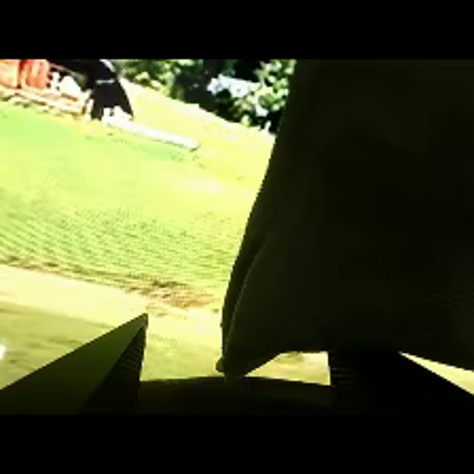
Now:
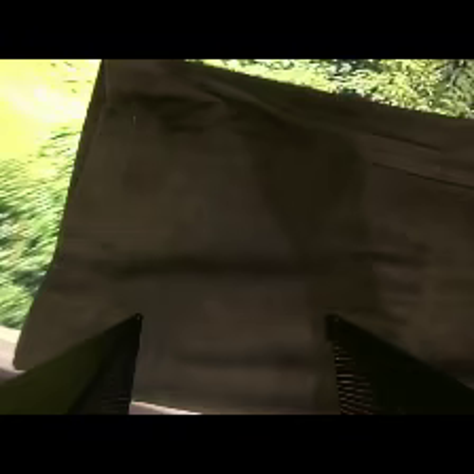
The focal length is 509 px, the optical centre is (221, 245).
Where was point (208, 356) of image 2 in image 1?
out of view
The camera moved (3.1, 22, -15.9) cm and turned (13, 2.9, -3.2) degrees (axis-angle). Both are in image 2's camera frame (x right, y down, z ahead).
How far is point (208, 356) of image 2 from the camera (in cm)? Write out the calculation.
Match in image 1: out of view, so can't triangulate
Estimated depth ≈ 34.2 cm
